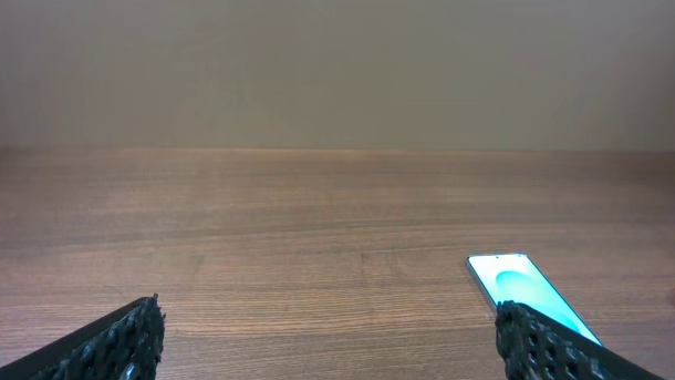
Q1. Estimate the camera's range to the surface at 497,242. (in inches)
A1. About 16.6 inches.

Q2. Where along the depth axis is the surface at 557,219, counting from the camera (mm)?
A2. About 471 millimetres.

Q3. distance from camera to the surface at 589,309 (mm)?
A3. About 337 millimetres.

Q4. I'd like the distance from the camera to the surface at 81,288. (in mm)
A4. About 327 millimetres.

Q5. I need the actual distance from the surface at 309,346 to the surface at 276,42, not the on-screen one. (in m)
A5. About 0.438 metres.

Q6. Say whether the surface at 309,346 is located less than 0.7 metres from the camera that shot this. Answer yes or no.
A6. Yes.

